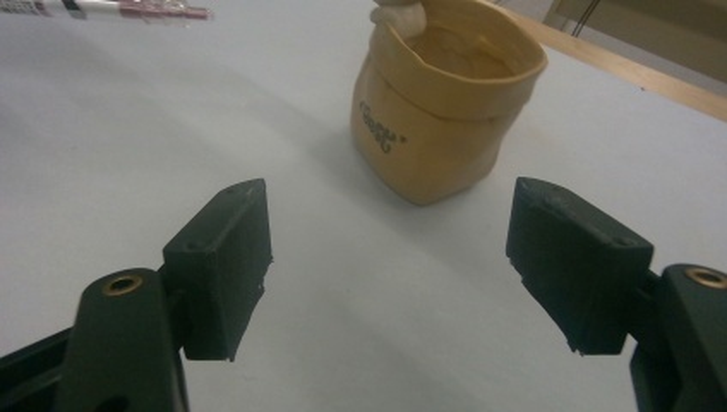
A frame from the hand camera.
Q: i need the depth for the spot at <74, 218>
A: 6.5 inches
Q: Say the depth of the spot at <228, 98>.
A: 9.2 inches
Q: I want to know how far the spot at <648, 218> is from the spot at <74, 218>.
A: 11.8 inches
